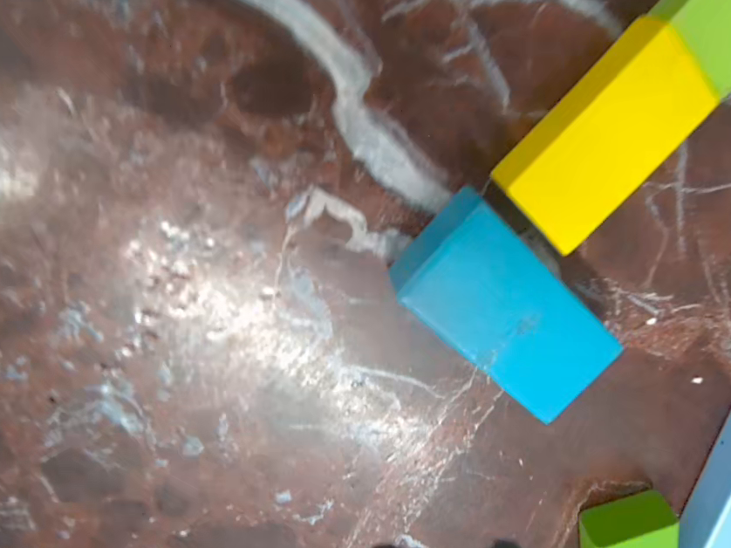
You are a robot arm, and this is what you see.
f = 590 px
(1) Can you estimate how long the yellow block at x=644, y=97 is (meters)?
Solution: I make the yellow block at x=644, y=97 about 0.050 metres.
